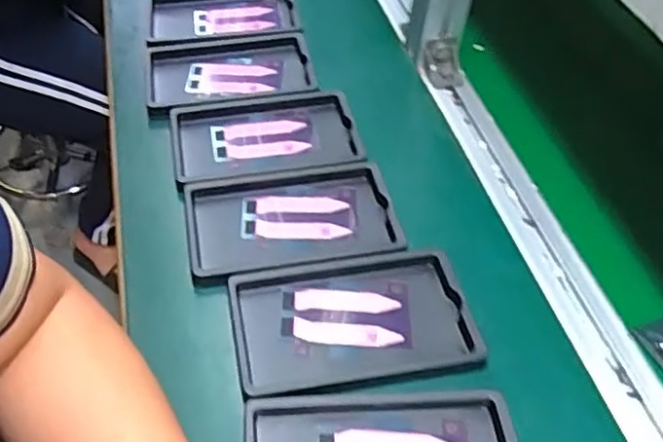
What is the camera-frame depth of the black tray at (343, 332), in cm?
45.0
